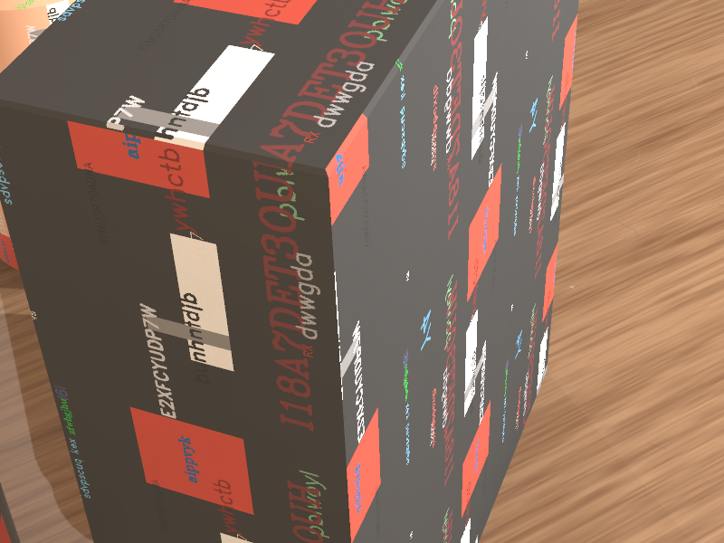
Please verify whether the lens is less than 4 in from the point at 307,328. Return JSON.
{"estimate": false}
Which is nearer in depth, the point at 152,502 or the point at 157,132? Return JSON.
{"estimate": "point at 157,132"}
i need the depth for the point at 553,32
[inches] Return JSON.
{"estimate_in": 13.2}
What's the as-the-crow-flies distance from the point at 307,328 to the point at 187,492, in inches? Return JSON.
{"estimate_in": 2.5}
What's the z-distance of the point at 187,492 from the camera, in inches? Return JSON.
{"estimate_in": 10.7}
